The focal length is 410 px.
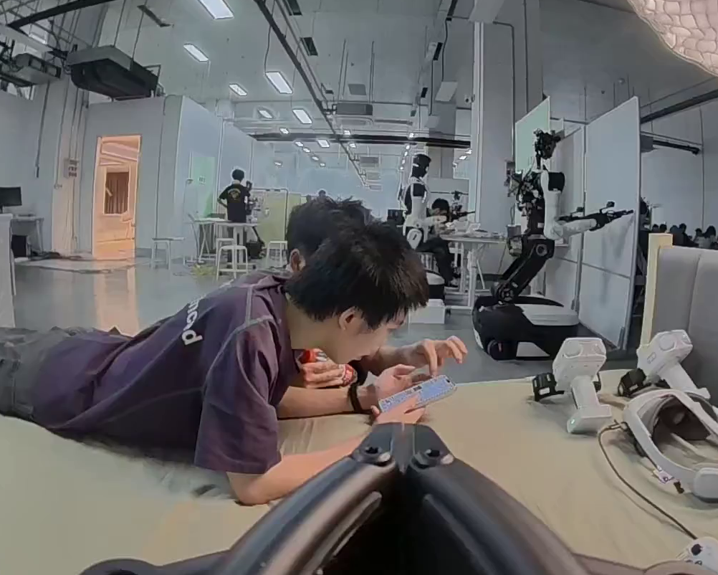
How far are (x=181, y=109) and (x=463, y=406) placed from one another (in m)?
7.142

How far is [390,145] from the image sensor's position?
23.370 feet

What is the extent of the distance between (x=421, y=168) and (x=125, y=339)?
361.9 cm

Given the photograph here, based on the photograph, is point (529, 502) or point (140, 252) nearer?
point (529, 502)

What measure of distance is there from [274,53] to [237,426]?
751.9cm

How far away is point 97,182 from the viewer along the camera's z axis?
638.1 cm

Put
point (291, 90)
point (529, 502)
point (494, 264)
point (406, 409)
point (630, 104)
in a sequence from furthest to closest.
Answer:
point (291, 90), point (494, 264), point (630, 104), point (406, 409), point (529, 502)

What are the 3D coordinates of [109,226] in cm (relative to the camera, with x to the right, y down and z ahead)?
(-466.1, -101.9, 665.1)

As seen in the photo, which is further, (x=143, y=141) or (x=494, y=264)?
(x=143, y=141)

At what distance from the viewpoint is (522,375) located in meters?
2.242

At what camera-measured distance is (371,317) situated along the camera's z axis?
0.644 m

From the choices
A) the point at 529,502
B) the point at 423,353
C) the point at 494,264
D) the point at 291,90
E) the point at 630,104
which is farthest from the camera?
the point at 291,90

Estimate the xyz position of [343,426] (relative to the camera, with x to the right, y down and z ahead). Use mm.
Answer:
(-33, 268, 758)

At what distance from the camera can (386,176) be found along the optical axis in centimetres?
717.5

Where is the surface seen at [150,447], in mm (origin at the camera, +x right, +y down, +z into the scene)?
(-361, 278, 618)

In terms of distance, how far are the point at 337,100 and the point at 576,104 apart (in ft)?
15.371

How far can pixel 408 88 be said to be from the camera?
732.4 centimetres

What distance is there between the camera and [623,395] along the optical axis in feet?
2.645

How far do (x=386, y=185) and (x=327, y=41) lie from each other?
312.0 centimetres

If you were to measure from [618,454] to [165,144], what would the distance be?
7429mm

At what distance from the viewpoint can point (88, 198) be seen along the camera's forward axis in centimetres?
636.5

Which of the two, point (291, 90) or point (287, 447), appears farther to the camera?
point (291, 90)

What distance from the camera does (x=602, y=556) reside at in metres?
0.369
